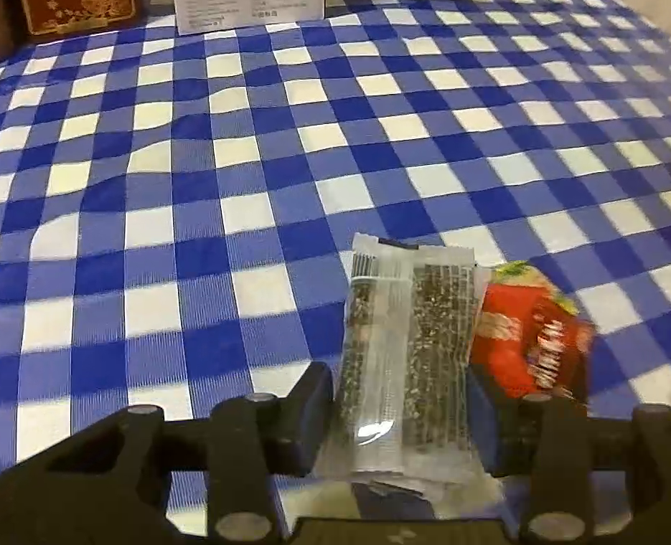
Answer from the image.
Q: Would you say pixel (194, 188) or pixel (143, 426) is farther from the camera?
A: Pixel (194, 188)
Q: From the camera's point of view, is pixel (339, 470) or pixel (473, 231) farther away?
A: Pixel (473, 231)
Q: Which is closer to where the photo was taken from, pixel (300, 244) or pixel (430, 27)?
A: Pixel (300, 244)
